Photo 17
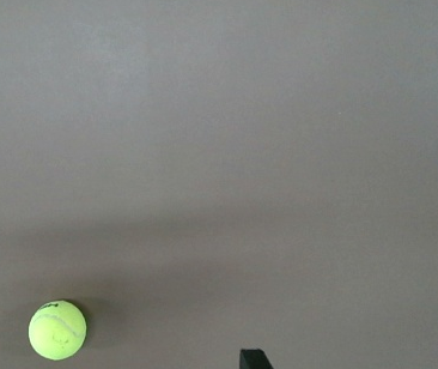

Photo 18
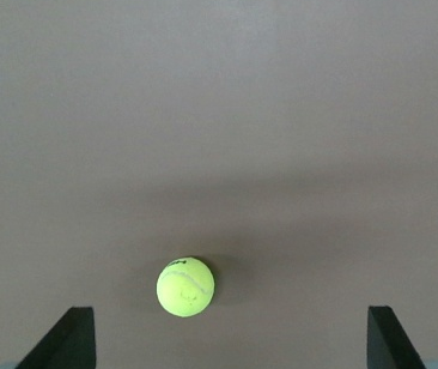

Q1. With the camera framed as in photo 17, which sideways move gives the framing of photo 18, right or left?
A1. left

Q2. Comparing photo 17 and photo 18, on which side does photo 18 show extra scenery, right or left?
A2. left

